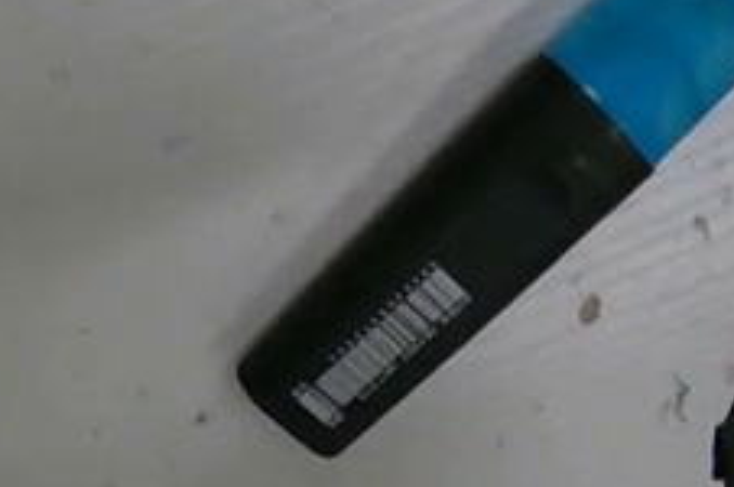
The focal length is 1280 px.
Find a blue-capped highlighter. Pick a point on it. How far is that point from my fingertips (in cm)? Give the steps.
Where the fingertips would meet: pixel (342, 423), depth ≈ 14.9 cm
Blue-capped highlighter: pixel (589, 118), depth ≈ 19.7 cm
Ahead = object depth − fingertip depth = 19.7 − 14.9 = 4.8 cm
Right of the fingertips ≈ 3.6 cm
Down from the fingertips ≈ -4.2 cm
Total distance = √(ahead² + right² + down²) = √(4.8² + 3.6² + (-4.2)²) = 7.3 cm
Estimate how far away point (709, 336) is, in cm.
23.3
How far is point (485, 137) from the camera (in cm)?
19.9
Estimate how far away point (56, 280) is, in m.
0.20
